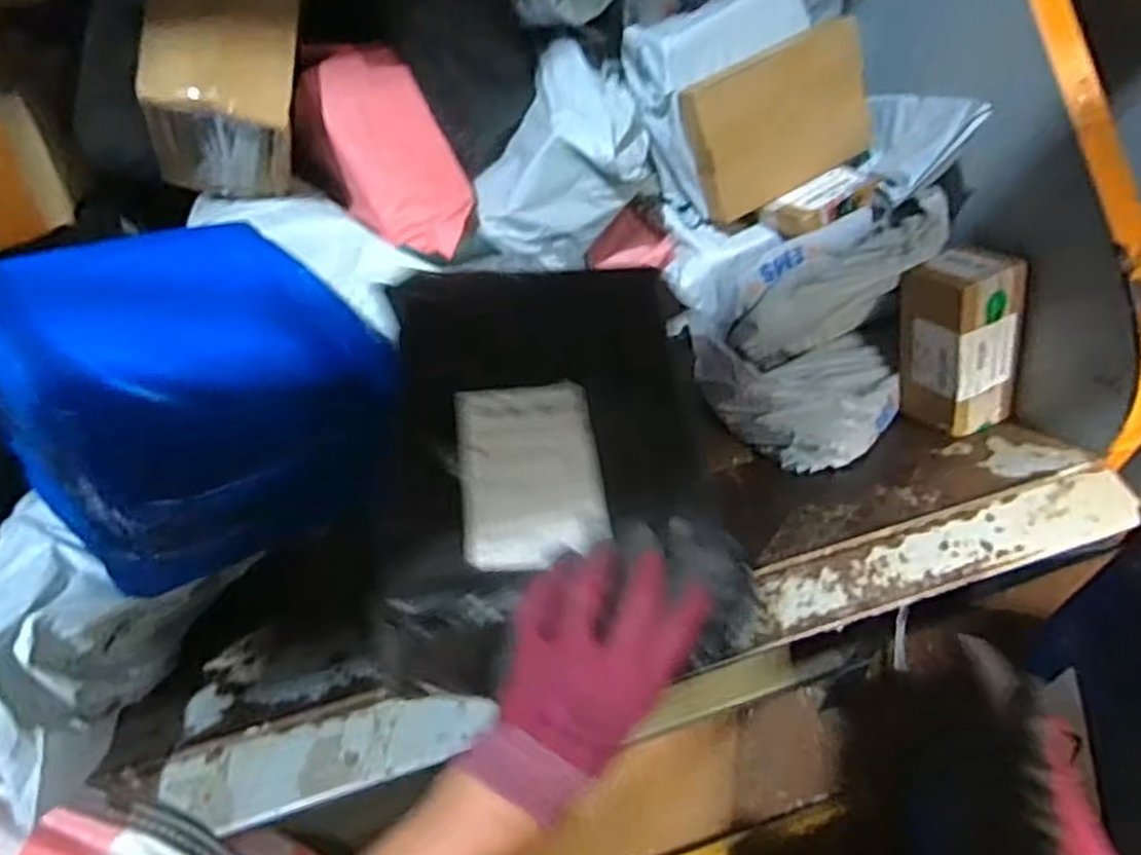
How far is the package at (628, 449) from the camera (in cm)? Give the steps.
Opposite edges: (492, 273), (492, 697)
Real size: about 26.7 cm
Apparent size = 697 - 273 = 424 px
Focal length: about 780 px
Depth = focal length * real size / apparent size = 780 * 26.7 / 424 = 49.1 cm
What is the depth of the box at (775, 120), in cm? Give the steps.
Opposite edges: (694, 162), (863, 77)
Real size: about 19.8 cm
Apparent size = sqrt((863 - 694)^2 + (162 - 77)^2) = 189 px
Depth = focal length * real size / apparent size = 780 * 19.8 / 189 = 81.7 cm
